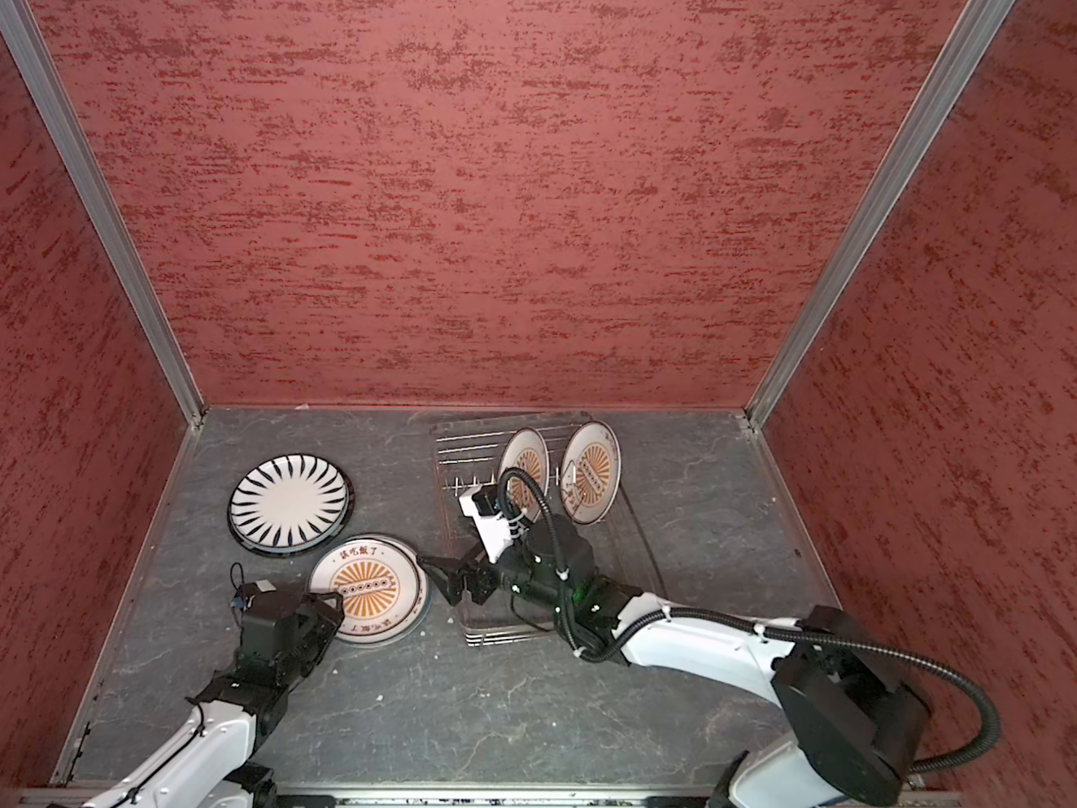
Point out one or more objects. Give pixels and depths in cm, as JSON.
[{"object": "white plate blue rim", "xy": [591, 464], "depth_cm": 103.7}, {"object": "white blue striped plate", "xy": [285, 504], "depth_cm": 106.1}, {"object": "brown rimmed cream plate", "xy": [283, 515], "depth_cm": 104.0}]
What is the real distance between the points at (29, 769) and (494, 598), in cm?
66.8
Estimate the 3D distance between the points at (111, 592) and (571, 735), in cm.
77.2
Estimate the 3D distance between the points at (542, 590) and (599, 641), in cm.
8.9
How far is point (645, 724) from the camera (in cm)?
84.5
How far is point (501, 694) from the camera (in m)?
0.868
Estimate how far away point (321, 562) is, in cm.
96.6
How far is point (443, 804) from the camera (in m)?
0.782
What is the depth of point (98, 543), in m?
0.942
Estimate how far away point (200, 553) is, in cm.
102.2
